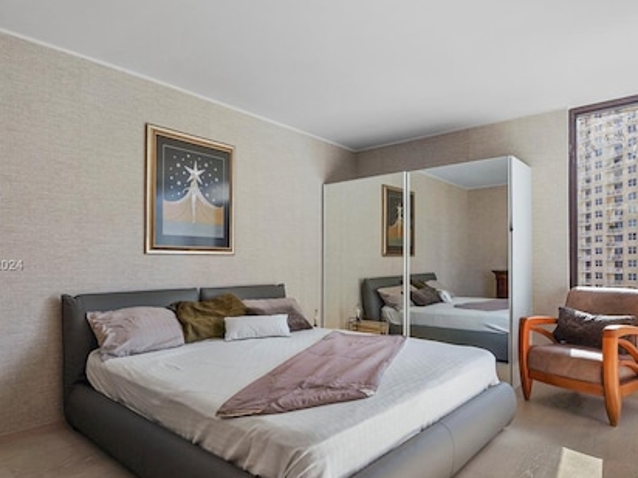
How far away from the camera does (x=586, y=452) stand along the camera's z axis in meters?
2.54

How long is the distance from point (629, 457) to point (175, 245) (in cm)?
354

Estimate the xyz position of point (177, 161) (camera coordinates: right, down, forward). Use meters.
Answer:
(-1.22, -0.65, 3.75)

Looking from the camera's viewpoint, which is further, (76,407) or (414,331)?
(414,331)

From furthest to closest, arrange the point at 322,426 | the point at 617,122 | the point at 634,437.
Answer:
the point at 617,122
the point at 634,437
the point at 322,426

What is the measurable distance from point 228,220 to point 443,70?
7.39 feet

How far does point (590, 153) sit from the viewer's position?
13.4 ft

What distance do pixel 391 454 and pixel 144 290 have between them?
2.42m

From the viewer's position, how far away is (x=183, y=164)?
3783 mm

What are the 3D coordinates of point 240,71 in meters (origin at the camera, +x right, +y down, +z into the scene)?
(-0.61, -1.30, 3.47)

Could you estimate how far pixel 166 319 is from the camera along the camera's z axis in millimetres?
3151

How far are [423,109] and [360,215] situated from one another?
4.25 feet

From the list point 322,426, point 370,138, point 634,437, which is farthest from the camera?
point 370,138

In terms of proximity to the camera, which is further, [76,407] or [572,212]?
[572,212]

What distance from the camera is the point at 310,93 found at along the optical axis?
153 inches

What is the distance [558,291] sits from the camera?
4099mm

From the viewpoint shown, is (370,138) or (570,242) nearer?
(570,242)

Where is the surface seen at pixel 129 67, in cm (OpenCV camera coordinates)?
(-146, -131, 340)

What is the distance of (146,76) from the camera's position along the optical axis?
11.7 ft

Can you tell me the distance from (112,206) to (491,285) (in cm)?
331

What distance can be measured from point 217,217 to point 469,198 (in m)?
2.42

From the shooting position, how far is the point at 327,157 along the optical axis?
17.4 ft

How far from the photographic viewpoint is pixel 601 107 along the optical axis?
4023mm
